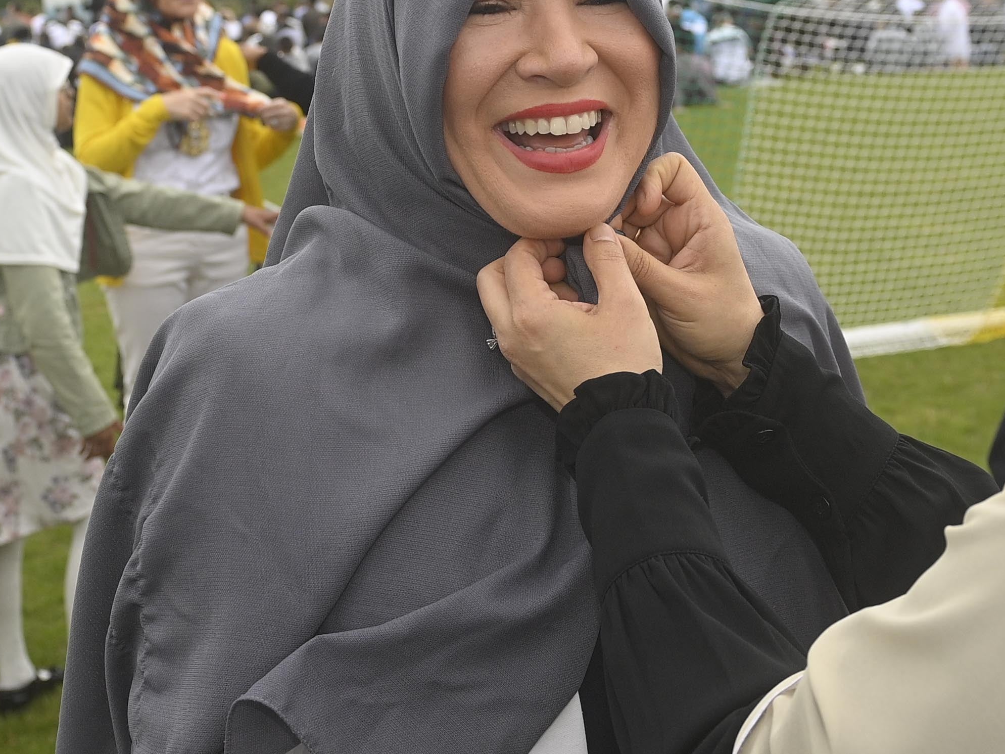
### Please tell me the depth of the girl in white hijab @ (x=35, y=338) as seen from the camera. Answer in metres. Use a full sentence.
The depth of the girl in white hijab @ (x=35, y=338) is 3.92 metres.

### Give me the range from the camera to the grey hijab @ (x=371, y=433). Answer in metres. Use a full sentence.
Along the camera's viewing axis, the grey hijab @ (x=371, y=433) is 1.56 metres out.

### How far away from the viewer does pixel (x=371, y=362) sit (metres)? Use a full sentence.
Pixel (x=371, y=362) lies at roughly 1.59 metres from the camera.

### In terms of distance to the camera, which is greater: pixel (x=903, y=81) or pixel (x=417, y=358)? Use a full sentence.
Comparing how far pixel (x=903, y=81) and pixel (x=417, y=358) are from the camera, the farther is pixel (x=903, y=81).

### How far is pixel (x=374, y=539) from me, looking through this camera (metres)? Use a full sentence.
Pixel (x=374, y=539) is at a depth of 1.56 metres.

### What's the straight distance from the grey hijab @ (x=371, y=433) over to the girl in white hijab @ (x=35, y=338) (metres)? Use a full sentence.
The distance from the grey hijab @ (x=371, y=433) to the girl in white hijab @ (x=35, y=338) is 2.58 metres.

